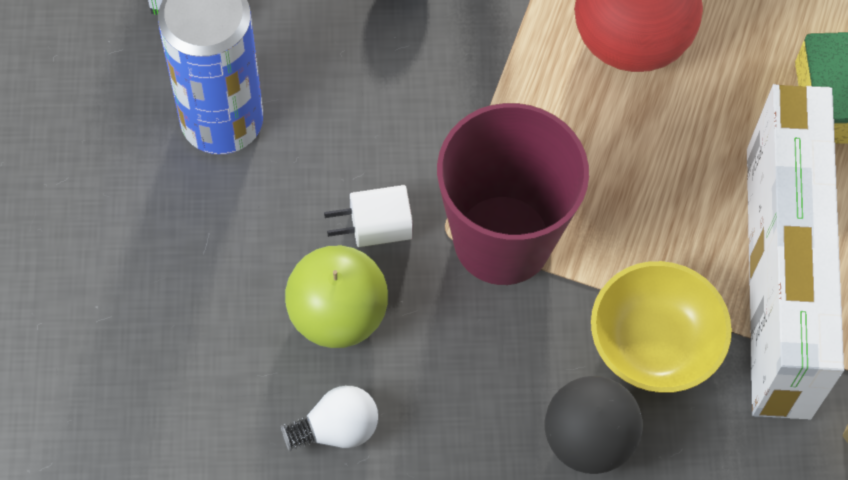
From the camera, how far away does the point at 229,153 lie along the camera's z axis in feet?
3.820

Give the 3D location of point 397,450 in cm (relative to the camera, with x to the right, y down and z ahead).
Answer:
(-1.6, 12.5, 109.2)

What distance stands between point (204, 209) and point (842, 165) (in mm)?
405

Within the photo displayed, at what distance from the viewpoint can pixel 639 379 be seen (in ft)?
3.601

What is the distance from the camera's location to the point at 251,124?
1.149 m

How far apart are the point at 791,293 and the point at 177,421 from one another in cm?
36.7

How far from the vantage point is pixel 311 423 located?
1.071 meters

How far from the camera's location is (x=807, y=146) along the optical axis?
3.541 feet

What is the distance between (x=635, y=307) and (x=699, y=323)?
4.0cm

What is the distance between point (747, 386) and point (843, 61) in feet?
0.718

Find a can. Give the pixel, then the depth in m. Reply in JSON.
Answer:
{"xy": [213, 72], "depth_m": 1.068}

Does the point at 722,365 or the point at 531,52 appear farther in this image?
the point at 531,52

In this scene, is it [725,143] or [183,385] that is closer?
[183,385]

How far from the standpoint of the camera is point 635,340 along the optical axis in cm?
111.7

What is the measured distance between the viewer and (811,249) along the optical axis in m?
1.052

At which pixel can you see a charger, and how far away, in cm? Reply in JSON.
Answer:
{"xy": [377, 216], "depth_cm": 112.5}

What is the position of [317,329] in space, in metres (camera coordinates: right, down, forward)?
(-0.062, 0.052, 1.079)

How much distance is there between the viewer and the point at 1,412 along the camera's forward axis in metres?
1.097
